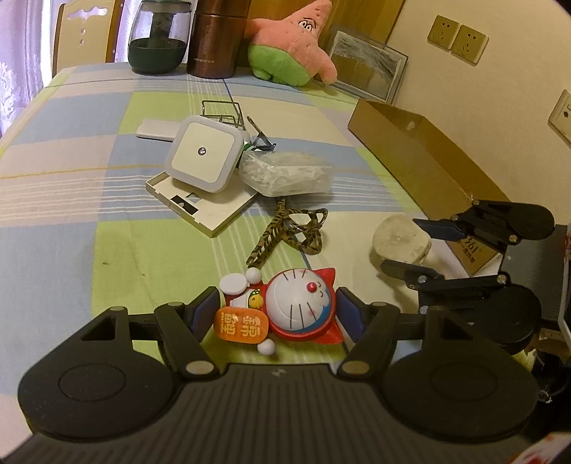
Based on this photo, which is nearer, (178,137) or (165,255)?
(165,255)

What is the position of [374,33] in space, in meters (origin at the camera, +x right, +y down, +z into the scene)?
(0.276, -0.550, 0.574)

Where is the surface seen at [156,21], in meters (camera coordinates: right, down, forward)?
(-0.233, -0.395, 0.357)

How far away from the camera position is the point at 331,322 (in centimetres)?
13.6

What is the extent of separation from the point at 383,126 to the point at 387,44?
484mm

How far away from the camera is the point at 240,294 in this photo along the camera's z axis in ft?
0.50

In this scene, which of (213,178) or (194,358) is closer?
(194,358)

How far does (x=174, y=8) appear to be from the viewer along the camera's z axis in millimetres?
346

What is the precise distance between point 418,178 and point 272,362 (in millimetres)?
306

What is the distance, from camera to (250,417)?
4.4 cm

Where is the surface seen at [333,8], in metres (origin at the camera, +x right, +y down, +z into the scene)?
(0.140, -0.553, 0.494)

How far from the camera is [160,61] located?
0.41 metres

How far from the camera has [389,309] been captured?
0.10 meters

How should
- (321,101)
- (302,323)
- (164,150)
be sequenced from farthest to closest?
(321,101) → (164,150) → (302,323)

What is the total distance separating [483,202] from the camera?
19.3 cm

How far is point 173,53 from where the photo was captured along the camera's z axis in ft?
1.35

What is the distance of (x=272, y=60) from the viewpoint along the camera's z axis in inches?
18.69

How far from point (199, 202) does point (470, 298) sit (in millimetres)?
238

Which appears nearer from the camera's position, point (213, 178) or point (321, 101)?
point (213, 178)

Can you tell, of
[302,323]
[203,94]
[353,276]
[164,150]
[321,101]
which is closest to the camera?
[302,323]

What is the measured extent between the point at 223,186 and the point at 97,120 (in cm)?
23.4

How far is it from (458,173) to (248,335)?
0.53 m

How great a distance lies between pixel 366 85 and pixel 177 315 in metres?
0.70
